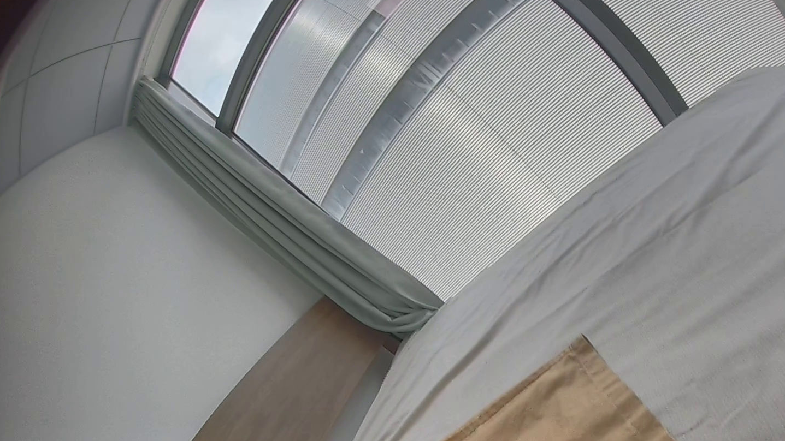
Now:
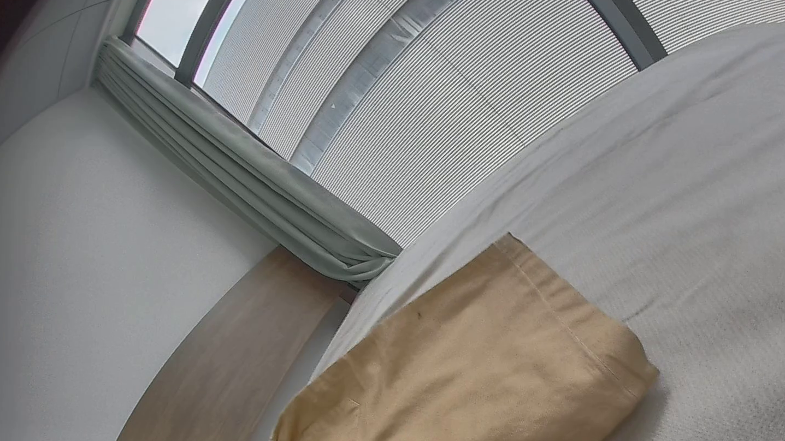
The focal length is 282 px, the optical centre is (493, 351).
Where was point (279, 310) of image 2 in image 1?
[326, 360]
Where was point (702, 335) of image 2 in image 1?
out of view
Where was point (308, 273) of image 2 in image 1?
[353, 324]
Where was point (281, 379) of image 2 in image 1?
[329, 426]
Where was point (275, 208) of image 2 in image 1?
[321, 262]
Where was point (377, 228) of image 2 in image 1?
[416, 280]
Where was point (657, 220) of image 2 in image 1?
[705, 339]
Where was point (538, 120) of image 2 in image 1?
[569, 177]
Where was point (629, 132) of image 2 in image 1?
[668, 218]
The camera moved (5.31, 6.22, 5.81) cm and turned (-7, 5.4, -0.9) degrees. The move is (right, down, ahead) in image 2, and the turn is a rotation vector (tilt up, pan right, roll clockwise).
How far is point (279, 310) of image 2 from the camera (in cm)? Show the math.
Same point in image 1: (326, 360)
Lens distortion: too large to triangulate
Depth ~ 99.9 cm
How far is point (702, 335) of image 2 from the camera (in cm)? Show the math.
Same point in image 1: out of view, so can't triangulate
Depth ~ 11.8 cm
